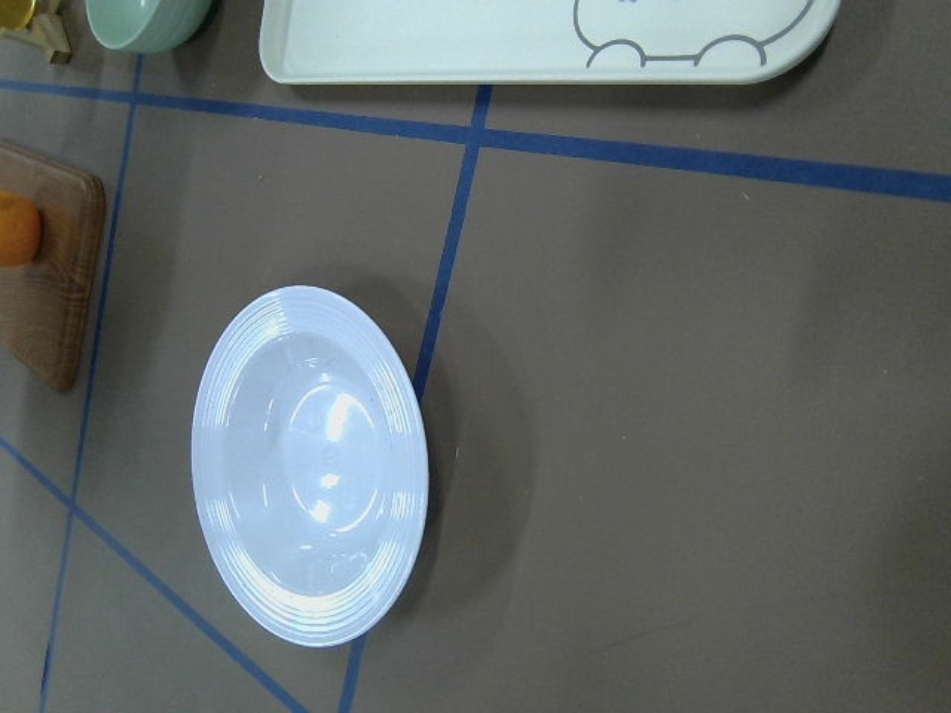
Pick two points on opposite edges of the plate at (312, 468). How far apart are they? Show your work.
Actual size ≈ 21.7 cm
Opposite edges: (309, 287), (309, 645)
Apparent size = 645 - 287 = 358 px
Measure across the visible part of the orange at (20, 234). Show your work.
Actual size ≈ 6.7 cm
Opposite edges: (20, 196), (20, 263)
Apparent size = 263 - 196 = 67 px
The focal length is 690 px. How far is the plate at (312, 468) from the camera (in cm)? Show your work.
Distance from the camera = focal length * actual size / apparent size = 690 * 21.7 / 358 = 41.8 cm
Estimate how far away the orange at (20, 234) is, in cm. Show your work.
Distance from the camera = focal length * actual size / apparent size = 690 * 6.7 / 67 = 69.0 cm
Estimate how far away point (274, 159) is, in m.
0.50
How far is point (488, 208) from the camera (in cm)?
38.4
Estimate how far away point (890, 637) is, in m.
0.27
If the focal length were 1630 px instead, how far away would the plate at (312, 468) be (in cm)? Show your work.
Distance from the camera = focal length * actual size / apparent size = 1630 * 21.7 / 358 = 98.8 cm
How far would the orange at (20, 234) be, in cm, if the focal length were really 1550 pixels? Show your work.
Distance from the camera = focal length * actual size / apparent size = 1550 * 6.7 / 67 = 155.0 cm
